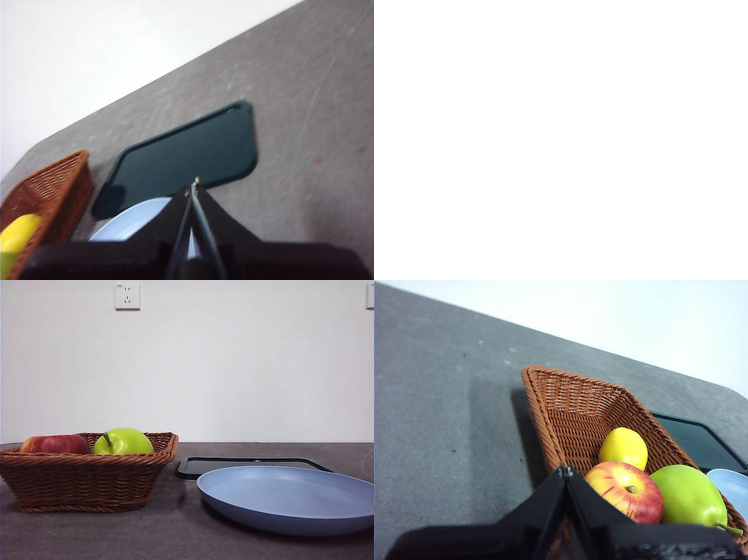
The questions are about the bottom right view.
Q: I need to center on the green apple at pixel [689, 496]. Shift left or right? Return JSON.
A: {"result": "right"}
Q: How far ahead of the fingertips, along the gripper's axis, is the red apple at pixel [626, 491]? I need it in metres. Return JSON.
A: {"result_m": 0.076}
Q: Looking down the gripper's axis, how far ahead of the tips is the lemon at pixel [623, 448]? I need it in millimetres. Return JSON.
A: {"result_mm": 162}
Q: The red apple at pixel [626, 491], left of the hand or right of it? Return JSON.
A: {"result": "right"}
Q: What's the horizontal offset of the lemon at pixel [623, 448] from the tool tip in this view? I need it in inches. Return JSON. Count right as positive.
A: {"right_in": 2.5}
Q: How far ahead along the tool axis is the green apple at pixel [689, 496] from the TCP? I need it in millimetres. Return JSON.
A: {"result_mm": 92}
